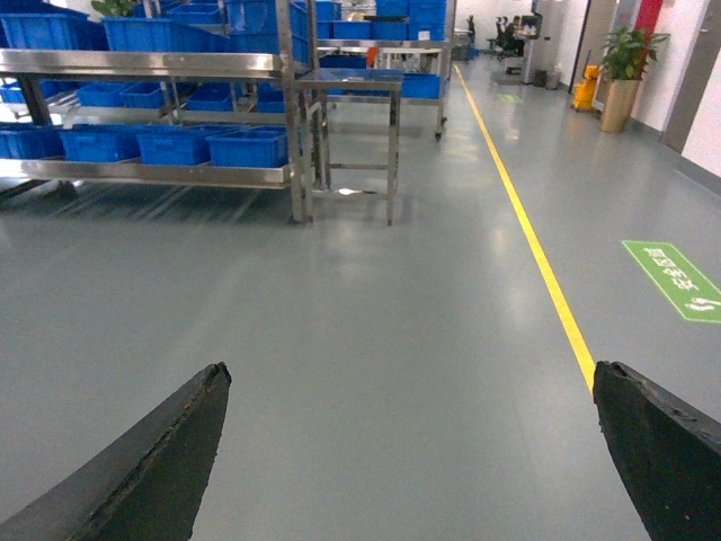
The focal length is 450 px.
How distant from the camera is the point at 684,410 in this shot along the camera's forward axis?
8.1 centimetres

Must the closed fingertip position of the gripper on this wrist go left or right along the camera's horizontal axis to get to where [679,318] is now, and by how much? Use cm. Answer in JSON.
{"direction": "right", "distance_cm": 127.3}

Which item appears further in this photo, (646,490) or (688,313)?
(688,313)

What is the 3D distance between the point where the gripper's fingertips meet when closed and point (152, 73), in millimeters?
2501

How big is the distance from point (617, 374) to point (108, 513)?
0.092 meters

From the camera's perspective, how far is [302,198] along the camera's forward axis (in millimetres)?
2566

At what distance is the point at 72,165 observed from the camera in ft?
7.962

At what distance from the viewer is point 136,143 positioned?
8.522ft

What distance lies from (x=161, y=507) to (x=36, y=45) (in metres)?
2.818

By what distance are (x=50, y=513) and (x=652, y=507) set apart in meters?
0.097

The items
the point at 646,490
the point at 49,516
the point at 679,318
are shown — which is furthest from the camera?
the point at 679,318

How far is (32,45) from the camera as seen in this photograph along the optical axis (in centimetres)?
214.0

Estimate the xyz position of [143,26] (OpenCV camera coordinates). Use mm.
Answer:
(-1053, -1187, 2105)

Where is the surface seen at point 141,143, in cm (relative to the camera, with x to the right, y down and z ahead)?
(-121.3, -72.8, 240.4)

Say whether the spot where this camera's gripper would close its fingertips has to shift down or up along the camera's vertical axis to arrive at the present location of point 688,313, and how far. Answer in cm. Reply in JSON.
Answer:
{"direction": "down", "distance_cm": 11.8}

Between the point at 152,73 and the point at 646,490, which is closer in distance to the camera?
the point at 646,490

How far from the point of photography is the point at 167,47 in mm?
2142

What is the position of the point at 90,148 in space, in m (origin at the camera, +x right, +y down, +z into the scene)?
(-1.511, -0.717, 2.447)

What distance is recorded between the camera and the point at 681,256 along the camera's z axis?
7.743 ft

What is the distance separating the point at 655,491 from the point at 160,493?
0.086 meters

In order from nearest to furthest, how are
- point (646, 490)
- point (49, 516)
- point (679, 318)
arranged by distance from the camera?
1. point (49, 516)
2. point (646, 490)
3. point (679, 318)

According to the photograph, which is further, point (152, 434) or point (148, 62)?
point (148, 62)

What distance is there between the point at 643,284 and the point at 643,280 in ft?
0.178

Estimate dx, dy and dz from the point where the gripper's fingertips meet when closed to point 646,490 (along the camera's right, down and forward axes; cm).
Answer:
(4.2, 1.6, -1.8)

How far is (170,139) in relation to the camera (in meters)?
2.379

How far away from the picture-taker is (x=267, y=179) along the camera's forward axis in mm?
2369

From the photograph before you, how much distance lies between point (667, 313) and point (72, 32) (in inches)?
116.24
